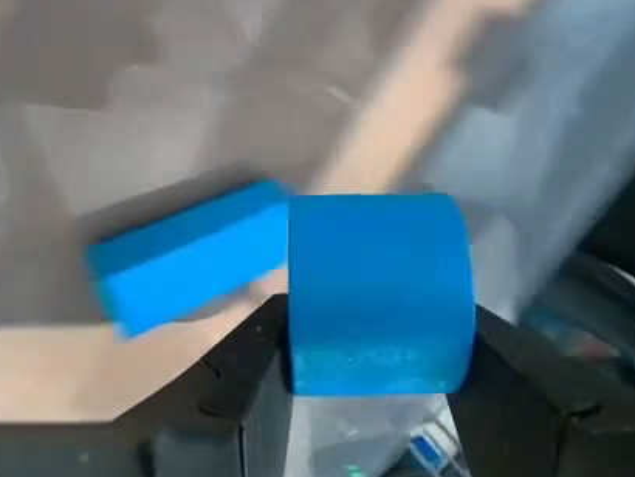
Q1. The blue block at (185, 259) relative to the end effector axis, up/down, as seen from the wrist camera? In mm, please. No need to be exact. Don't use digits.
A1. up by four millimetres

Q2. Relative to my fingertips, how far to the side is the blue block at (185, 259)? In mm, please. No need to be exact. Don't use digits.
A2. left by forty-four millimetres

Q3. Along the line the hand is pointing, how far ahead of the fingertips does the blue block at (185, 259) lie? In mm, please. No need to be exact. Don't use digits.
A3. twenty-four millimetres

